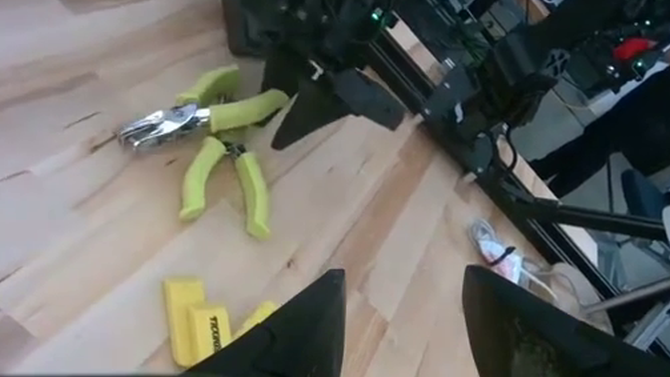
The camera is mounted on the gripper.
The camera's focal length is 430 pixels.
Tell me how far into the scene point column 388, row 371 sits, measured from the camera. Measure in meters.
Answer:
0.348 meters.
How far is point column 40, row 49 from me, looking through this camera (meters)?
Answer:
0.321 meters.
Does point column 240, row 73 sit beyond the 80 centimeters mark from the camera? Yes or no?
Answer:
No.
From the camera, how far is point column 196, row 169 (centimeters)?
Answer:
32.6 centimeters.
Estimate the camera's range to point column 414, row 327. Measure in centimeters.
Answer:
39.0 centimeters.
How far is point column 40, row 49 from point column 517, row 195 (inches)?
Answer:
21.4 inches.
